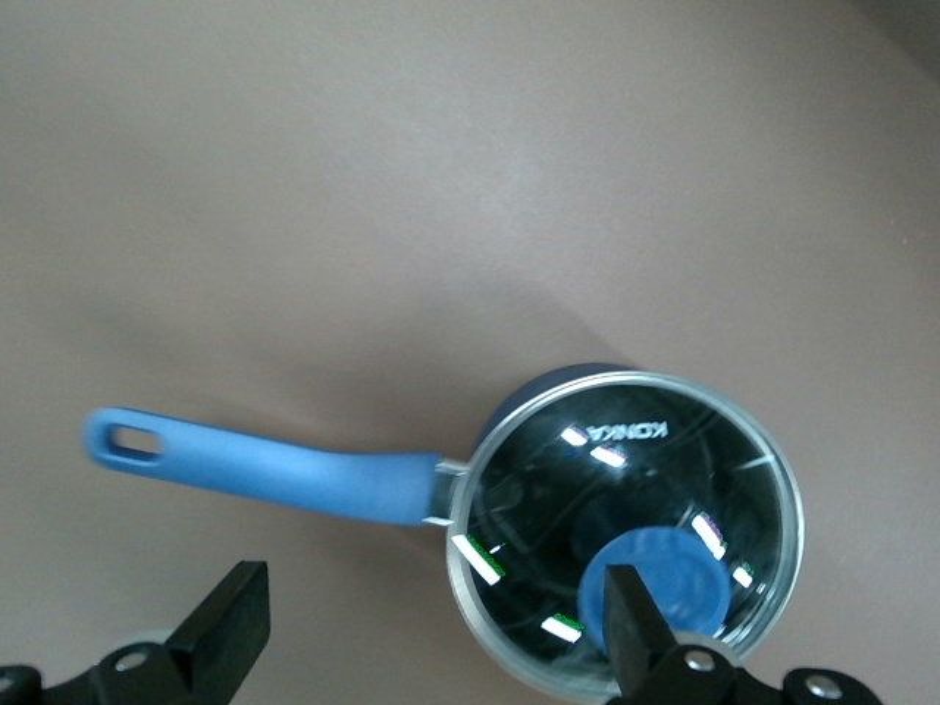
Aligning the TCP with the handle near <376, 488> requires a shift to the left.
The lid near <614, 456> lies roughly 5.1 inches from the fingertips.
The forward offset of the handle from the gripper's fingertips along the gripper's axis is 4.2 inches.
